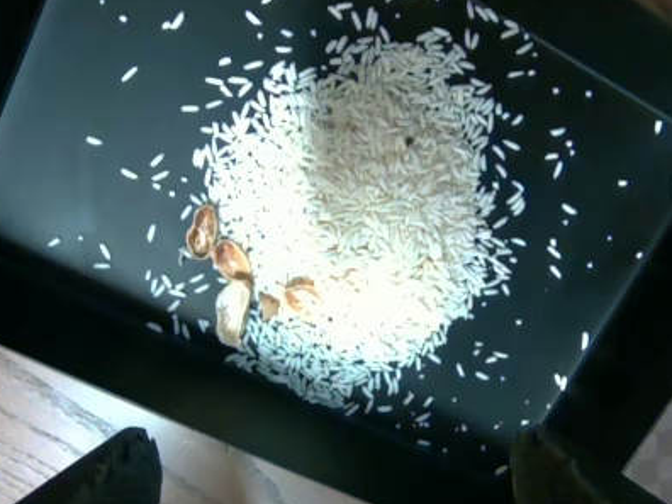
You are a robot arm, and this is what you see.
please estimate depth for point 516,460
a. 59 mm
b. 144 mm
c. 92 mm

c. 92 mm

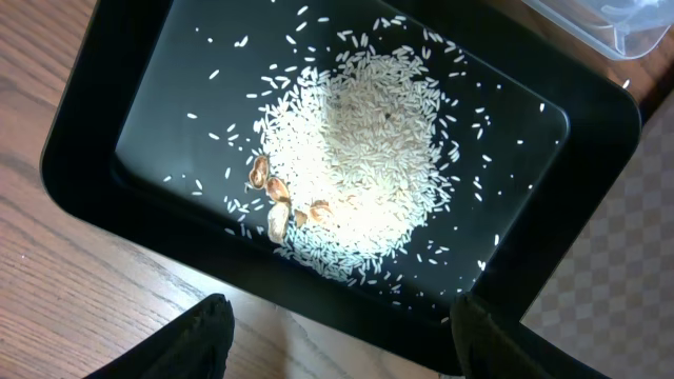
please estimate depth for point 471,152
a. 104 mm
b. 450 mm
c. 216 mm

c. 216 mm

